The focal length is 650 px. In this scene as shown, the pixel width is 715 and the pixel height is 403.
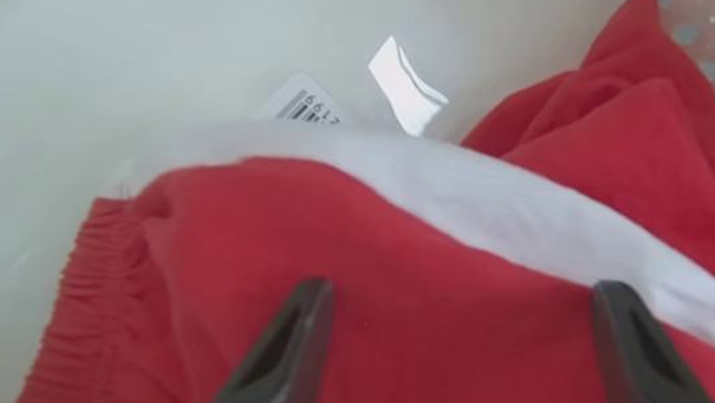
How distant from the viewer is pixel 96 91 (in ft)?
0.570

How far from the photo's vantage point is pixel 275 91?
0.181 meters

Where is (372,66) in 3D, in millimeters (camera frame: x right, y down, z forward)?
(5, -37, 185)

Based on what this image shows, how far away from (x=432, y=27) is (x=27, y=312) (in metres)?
0.129

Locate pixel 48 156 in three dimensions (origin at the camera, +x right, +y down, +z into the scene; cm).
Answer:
(-7.4, -1.0, 17.2)

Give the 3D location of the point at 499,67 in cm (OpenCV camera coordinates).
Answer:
(4.1, -3.8, 18.6)

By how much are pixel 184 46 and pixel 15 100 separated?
41mm

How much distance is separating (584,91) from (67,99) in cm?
12.5

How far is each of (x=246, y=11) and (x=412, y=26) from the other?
0.044 metres

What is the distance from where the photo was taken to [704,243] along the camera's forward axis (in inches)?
4.72

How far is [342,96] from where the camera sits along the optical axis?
183 millimetres

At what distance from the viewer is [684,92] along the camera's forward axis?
0.143 m

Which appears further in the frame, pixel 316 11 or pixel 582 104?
pixel 316 11

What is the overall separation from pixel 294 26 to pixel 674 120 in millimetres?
102

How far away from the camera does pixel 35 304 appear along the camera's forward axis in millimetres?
171

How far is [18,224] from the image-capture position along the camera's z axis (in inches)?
6.73

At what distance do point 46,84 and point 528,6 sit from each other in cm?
12.6

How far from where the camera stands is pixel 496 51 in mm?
186

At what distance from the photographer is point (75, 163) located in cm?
17.3
